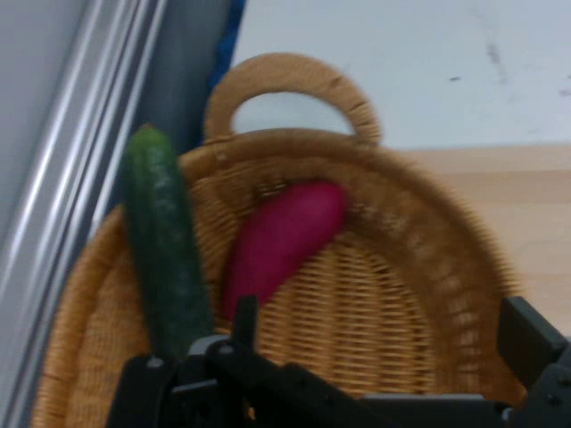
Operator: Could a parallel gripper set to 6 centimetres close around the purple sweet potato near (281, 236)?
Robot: Yes
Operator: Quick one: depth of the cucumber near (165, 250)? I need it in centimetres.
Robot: 30.2
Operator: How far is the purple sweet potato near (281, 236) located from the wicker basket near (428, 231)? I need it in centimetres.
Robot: 8.9
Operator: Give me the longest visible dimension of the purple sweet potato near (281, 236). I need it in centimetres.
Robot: 10.0
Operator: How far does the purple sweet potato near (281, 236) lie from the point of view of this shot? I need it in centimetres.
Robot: 33.3
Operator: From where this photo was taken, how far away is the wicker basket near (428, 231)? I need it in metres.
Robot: 0.324
